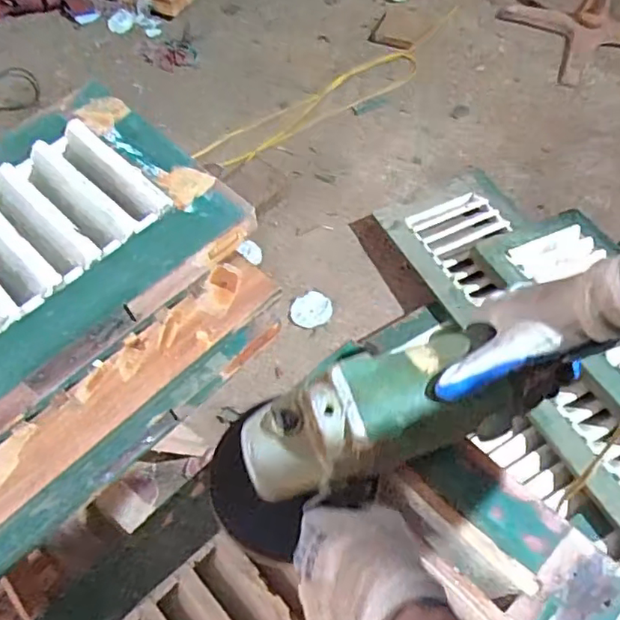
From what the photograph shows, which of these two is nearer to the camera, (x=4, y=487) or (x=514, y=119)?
(x=4, y=487)

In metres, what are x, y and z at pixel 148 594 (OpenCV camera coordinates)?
(-0.138, 0.243, 0.513)

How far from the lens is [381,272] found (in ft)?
4.820

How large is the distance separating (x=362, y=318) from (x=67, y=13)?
5.160ft

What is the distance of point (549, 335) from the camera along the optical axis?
43.6cm

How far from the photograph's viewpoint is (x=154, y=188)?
576 mm

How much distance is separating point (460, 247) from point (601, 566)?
983 millimetres

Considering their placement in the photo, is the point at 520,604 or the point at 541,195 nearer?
the point at 520,604

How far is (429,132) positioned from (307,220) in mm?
454

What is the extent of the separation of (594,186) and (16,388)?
1.500 metres

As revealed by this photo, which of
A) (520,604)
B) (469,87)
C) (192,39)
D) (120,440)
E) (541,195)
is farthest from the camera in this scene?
(192,39)

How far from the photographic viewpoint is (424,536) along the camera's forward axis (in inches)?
20.58

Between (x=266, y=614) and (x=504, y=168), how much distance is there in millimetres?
1384

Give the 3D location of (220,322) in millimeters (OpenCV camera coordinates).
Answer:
(-90, 12, 601)

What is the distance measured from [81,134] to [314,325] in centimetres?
86.9

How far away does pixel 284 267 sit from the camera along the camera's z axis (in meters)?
1.518

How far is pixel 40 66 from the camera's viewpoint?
81.48 inches

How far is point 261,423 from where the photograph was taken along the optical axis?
1.594 ft

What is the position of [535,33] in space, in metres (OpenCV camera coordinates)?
(0.684, -0.841, 1.821)

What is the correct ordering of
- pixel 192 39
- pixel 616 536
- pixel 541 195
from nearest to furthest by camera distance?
pixel 616 536 < pixel 541 195 < pixel 192 39

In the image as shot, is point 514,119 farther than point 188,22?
No

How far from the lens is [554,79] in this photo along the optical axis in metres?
1.715

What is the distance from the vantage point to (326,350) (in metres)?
1.405
